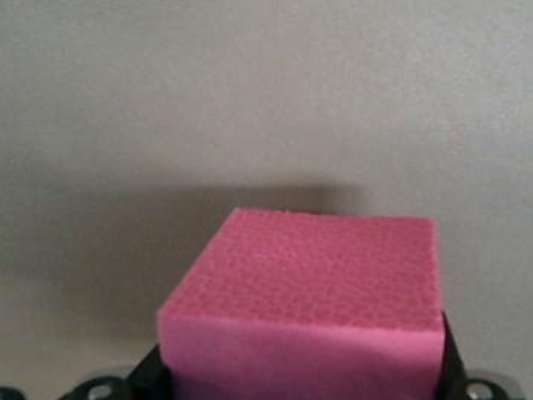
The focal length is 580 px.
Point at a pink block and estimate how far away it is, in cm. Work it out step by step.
Position in the image: (301, 331)
Edge pixels: (162, 348), (441, 348)
Size in the image = 441 - 162 = 279 px
Physical size ≈ 5.9 cm
Distance from the camera = focal length × physical size / size in the image = 580 × 5.9 / 279 = 12.3 cm
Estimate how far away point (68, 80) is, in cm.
18.2
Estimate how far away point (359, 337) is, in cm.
11.7
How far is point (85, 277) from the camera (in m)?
0.194
